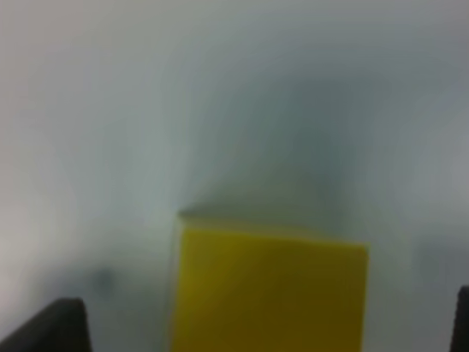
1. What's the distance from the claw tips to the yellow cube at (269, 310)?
About 23 mm straight-line.
